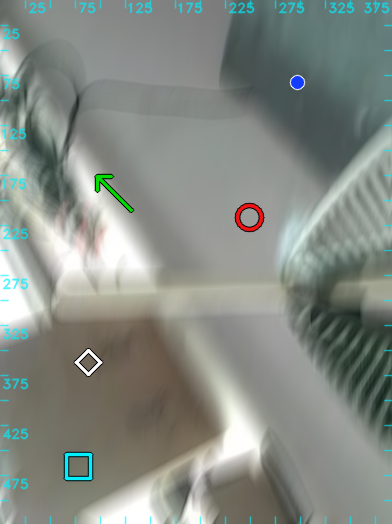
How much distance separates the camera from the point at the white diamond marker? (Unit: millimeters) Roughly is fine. 484 millimeters
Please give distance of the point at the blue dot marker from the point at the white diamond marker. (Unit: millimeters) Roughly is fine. 402 millimeters
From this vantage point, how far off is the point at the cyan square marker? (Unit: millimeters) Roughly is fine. 431 millimeters
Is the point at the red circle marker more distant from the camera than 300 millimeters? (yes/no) Yes
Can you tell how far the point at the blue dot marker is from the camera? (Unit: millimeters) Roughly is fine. 605 millimeters
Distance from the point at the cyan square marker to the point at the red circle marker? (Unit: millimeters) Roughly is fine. 321 millimeters
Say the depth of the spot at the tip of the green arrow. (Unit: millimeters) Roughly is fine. 583 millimeters
